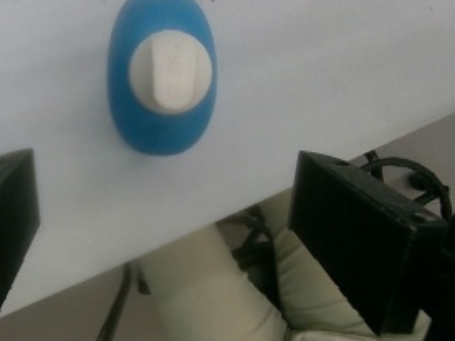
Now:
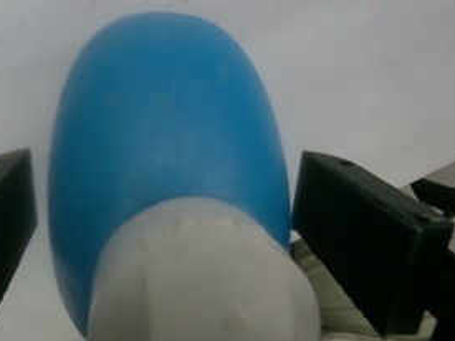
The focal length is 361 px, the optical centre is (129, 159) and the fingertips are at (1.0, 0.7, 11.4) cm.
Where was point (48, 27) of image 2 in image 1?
[91, 33]
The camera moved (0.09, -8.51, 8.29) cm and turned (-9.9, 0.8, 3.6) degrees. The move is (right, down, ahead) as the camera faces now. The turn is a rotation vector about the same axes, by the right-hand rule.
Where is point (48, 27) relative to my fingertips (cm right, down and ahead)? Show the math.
Same point in image 1: (91, 33)
Lens distortion: small
With the camera's turn undone = (91, 33) rotated by (9.9, -0.8, -3.6) degrees = (72, -39)
Parallax in y = -39 − 27 = -66 px
Pixels from centre = -39 − 159 = -198 px
Depth = (focal length × move down − pixels from centre × move ahead) / parallax = (361 × (-8.51) − (-198) × 8.29) / (-66) = (-3072.11 − (-1641.42)) / (-66) = -1430.69 / (-66) = 21.7 cm
Right of the camera = (x − centre x) × depth / focal length = (48 − 129) × 21.7 / 361 = -4.9 cm
Down from the camera = (y − centre y) × depth / focal length = (27 − 159) × 21.7 / 361 = -7.9 cm
From the fingertips = (right, down, depth) − fingertips = (-4.9, -7.9, 21.7) − (1.0, 0.7, 11.4) = (-5.9, -8.6, 10.3) cm
Between the fingers? no
